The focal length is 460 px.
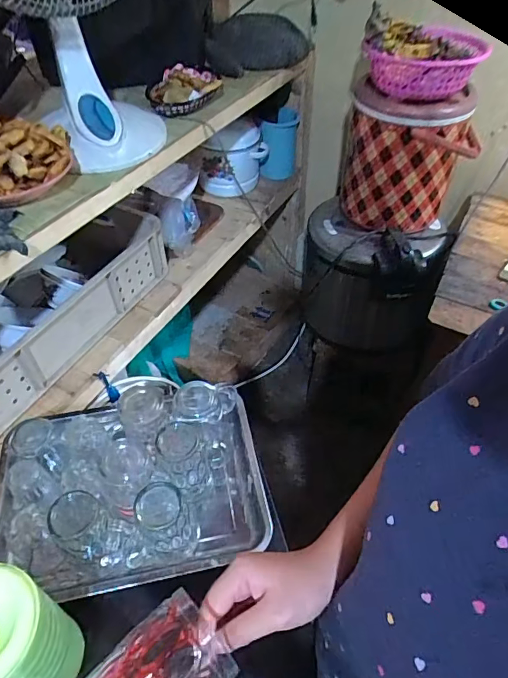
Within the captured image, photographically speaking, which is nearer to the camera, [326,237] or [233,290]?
[326,237]

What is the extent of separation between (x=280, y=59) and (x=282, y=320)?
2.626 ft

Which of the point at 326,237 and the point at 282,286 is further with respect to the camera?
the point at 282,286

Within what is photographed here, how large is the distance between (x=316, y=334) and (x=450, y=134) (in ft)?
2.08

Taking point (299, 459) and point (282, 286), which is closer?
point (299, 459)

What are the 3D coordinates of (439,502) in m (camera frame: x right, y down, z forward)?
(0.113, 0.100, 0.279)

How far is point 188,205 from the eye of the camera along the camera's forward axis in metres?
1.17

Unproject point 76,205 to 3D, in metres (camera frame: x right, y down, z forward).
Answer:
(-0.273, -0.206, 0.706)

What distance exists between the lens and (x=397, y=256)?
111.8cm

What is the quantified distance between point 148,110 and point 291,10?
2.645ft

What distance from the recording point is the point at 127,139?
0.81 meters

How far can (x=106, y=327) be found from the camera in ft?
3.16

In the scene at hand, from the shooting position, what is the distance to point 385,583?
0.971 ft

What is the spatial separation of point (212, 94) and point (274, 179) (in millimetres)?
506

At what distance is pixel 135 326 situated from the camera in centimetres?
100.6

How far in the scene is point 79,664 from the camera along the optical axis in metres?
0.56

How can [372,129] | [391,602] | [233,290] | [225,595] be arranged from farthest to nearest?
[233,290]
[372,129]
[225,595]
[391,602]

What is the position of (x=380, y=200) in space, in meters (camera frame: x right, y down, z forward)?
(0.317, -0.346, 1.148)

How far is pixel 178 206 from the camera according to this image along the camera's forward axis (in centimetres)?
113.8

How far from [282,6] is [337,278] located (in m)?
0.81

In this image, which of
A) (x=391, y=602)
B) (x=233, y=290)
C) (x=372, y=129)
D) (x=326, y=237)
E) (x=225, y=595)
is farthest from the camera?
(x=233, y=290)

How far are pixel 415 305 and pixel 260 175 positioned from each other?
60.3 cm

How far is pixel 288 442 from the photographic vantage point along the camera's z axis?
1535 millimetres
